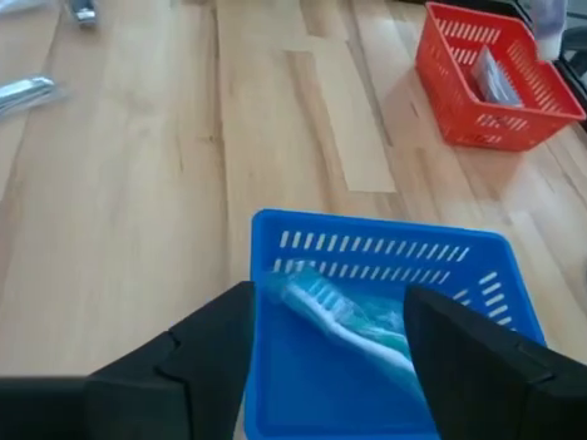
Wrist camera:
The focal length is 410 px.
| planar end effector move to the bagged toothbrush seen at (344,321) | Right: 1.2 centimetres / down: 6.5 centimetres |
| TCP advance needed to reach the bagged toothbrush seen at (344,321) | 8.7 centimetres |
